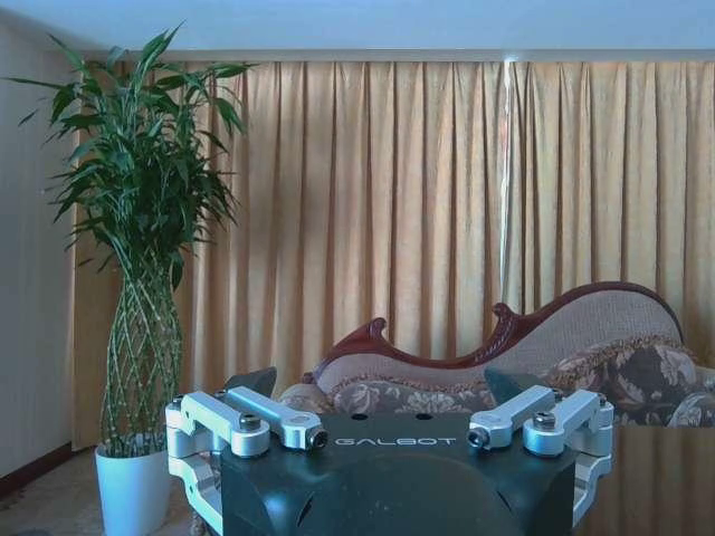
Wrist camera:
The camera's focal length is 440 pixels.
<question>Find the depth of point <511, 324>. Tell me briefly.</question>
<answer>About 6.6ft from the camera.</answer>
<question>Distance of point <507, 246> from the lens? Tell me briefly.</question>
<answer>Depth: 8.3ft.</answer>
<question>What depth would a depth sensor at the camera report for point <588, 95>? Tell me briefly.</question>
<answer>About 8.5ft from the camera.</answer>
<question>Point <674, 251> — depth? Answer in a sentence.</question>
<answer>I'd estimate 8.3ft.</answer>
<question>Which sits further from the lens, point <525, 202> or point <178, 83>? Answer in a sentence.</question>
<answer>Point <525, 202> is deeper.</answer>
